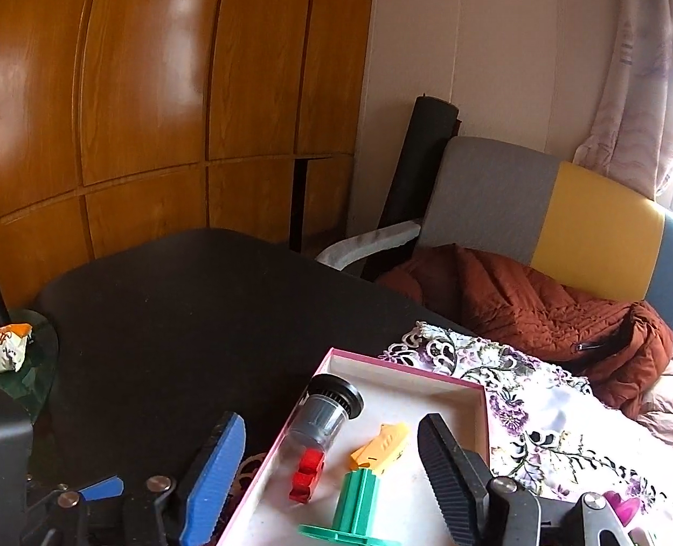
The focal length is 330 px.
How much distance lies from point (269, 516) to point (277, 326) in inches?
11.31

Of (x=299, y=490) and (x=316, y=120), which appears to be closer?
(x=299, y=490)

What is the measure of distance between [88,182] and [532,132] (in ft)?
4.65

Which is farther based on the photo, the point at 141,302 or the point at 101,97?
the point at 101,97

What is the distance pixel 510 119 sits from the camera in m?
1.04

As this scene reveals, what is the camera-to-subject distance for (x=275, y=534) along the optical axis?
19.5cm

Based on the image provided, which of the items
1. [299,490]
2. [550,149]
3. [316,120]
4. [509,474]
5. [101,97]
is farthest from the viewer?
[316,120]

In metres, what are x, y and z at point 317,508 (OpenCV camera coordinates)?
(-0.016, 0.191, 0.221)

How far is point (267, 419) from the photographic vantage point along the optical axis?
312 mm

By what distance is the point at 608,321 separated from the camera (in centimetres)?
57.8

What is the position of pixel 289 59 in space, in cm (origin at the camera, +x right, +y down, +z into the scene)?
(-16.0, -78.5, 101.2)

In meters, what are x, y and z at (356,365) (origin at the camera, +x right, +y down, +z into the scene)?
(0.024, 0.109, 0.378)

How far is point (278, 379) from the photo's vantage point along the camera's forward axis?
369 millimetres

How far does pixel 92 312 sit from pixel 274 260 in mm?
376

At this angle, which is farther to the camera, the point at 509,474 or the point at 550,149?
the point at 550,149

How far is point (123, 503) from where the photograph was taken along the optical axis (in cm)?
5.4

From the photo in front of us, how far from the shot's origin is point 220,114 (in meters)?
0.90

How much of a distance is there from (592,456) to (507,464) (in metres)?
0.14

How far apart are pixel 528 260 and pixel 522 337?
39.1cm

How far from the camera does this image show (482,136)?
113.9 centimetres

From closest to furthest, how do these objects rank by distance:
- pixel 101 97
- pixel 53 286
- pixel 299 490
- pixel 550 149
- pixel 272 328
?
pixel 299 490 → pixel 272 328 → pixel 53 286 → pixel 101 97 → pixel 550 149

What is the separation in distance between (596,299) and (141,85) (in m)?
1.31

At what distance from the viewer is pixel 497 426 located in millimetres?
318
